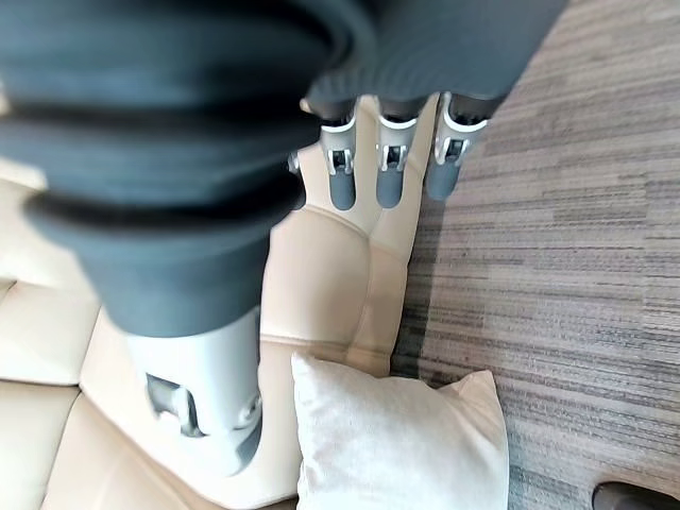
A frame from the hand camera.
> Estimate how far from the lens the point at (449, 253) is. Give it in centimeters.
70.3 cm
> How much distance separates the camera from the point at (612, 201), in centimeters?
57.4 cm
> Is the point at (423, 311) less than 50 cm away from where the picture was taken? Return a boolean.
False
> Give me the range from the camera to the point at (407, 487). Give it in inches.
14.9 in
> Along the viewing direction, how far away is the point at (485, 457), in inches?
19.1 in
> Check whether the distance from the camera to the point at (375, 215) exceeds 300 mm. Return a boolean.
True
